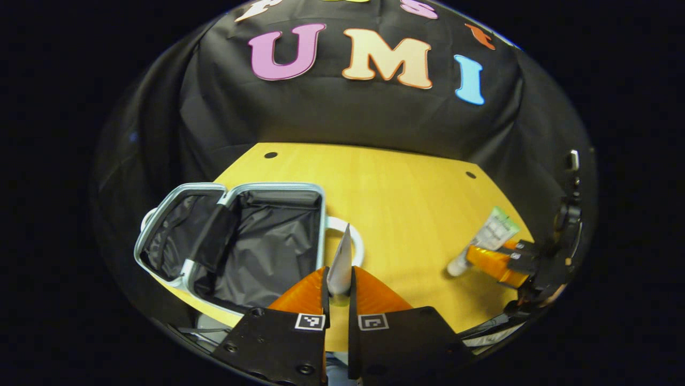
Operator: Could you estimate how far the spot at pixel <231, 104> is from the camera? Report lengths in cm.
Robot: 52.7 cm
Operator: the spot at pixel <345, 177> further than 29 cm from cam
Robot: Yep
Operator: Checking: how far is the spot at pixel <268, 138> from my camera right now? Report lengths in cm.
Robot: 67.3 cm
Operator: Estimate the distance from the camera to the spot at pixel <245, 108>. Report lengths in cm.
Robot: 55.0 cm
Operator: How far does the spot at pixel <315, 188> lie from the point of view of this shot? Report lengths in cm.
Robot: 36.2 cm
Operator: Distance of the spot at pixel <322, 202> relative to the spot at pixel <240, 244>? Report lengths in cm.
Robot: 19.6 cm
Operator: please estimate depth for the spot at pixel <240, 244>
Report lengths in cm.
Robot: 28.8 cm
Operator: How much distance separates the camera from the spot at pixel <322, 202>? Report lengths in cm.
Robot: 32.5 cm
